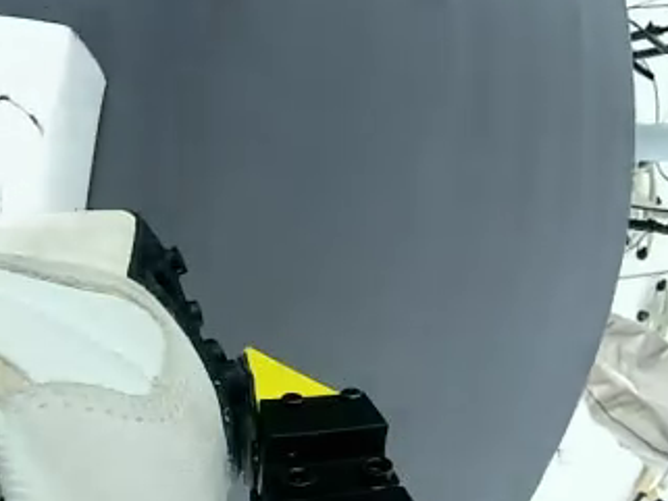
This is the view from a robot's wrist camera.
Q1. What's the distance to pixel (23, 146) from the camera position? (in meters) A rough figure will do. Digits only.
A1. 0.17

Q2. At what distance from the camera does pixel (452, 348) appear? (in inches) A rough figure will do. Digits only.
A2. 18

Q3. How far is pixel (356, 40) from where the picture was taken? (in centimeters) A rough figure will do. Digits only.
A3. 36

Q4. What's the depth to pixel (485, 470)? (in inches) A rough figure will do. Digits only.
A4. 21

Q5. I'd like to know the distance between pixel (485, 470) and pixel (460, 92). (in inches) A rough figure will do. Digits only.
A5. 19

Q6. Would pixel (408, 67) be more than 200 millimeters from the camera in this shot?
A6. Yes

